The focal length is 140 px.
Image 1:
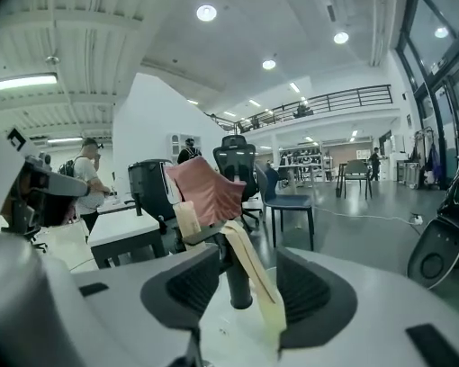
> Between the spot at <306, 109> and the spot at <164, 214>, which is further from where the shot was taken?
the spot at <306, 109>
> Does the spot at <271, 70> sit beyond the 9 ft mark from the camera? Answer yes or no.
yes
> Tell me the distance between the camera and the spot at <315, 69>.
12.9 ft
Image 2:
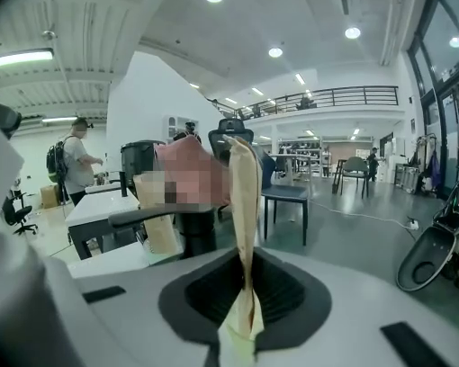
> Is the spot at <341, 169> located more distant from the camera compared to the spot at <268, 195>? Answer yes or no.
yes
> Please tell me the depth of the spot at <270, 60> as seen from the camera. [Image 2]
14.5 ft
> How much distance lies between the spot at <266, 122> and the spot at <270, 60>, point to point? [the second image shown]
9.2 ft
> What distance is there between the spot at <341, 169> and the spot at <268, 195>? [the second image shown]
7.0 ft
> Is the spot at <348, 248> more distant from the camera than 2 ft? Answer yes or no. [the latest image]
yes
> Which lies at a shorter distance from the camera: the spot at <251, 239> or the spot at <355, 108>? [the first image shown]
the spot at <251, 239>
